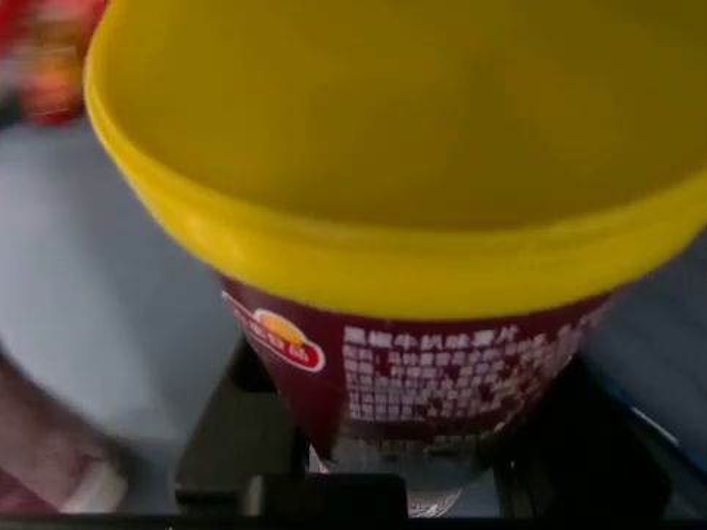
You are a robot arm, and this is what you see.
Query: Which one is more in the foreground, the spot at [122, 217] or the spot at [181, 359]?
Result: spot at [181, 359]
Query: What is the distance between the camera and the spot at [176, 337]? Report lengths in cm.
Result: 31.1
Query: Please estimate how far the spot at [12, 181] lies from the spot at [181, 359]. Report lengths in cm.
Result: 25.1
